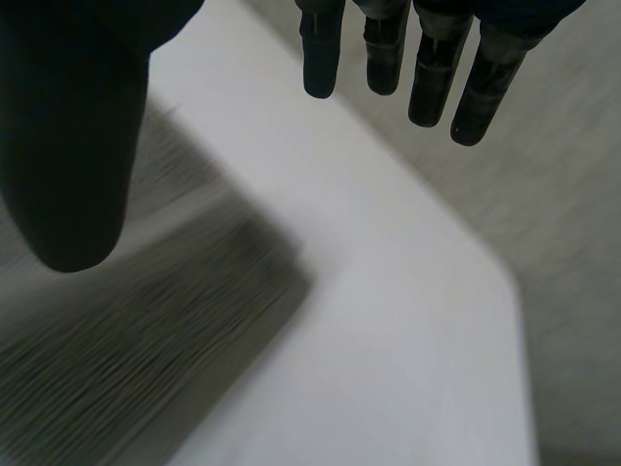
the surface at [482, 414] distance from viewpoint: 34 cm.
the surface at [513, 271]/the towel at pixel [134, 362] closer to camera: The towel at pixel [134, 362].
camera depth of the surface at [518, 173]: 58 cm.
